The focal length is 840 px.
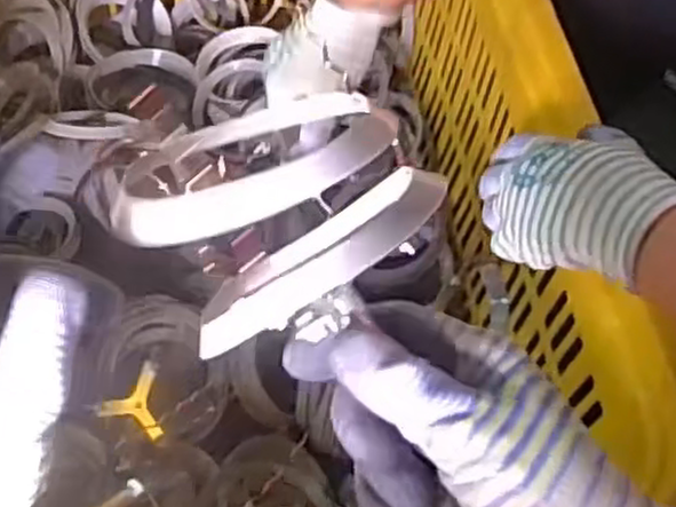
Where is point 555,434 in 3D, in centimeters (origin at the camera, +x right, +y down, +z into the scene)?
(7.1, 6.2, 30.4)

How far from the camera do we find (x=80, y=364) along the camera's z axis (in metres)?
0.73

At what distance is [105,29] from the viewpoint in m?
1.05

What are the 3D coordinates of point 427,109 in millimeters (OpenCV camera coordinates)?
(91, -159, 951)

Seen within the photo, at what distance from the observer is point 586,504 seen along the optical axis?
0.970 ft

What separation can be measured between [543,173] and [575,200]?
29 mm

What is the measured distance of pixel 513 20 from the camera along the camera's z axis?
728mm

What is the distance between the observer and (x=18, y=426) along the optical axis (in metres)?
0.26

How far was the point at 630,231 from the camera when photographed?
0.50 m

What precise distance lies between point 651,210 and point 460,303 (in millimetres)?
381

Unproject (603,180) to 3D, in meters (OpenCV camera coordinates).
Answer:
(0.149, -0.043, 0.521)

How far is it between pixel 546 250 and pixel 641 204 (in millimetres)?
67

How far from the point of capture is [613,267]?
0.51m

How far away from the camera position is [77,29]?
0.97 m

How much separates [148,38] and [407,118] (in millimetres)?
361

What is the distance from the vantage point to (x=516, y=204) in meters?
0.56
